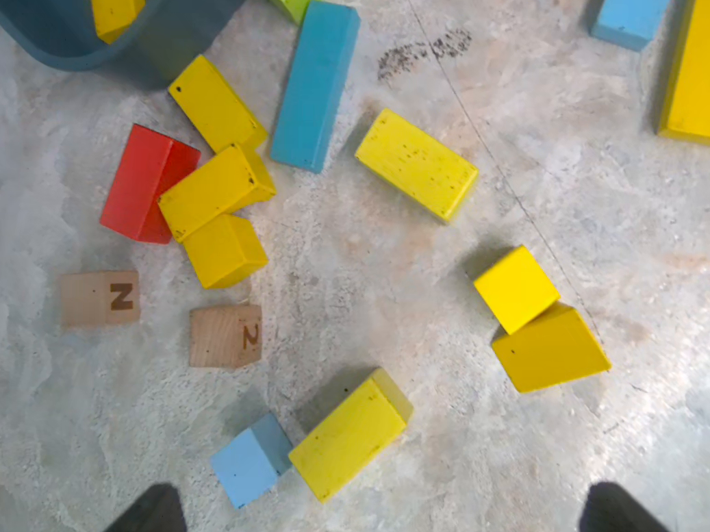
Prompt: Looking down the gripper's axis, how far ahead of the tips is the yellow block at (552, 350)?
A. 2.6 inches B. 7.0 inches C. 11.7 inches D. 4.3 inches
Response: D

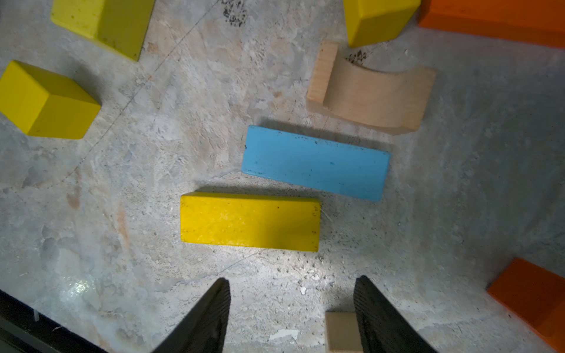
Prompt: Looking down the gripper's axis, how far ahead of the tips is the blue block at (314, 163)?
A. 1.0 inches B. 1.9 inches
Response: B

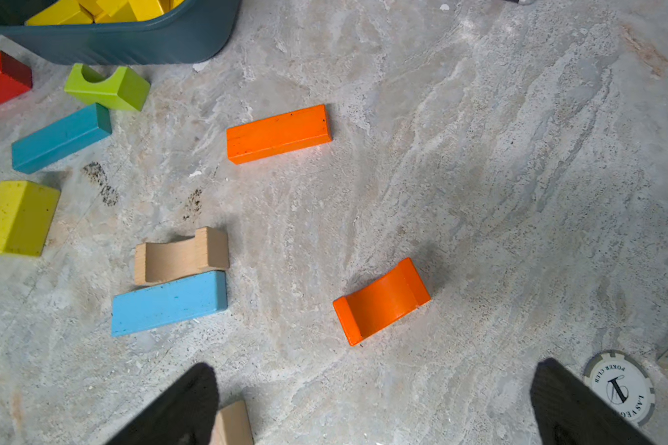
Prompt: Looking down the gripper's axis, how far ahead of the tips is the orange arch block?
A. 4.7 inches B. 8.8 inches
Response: A

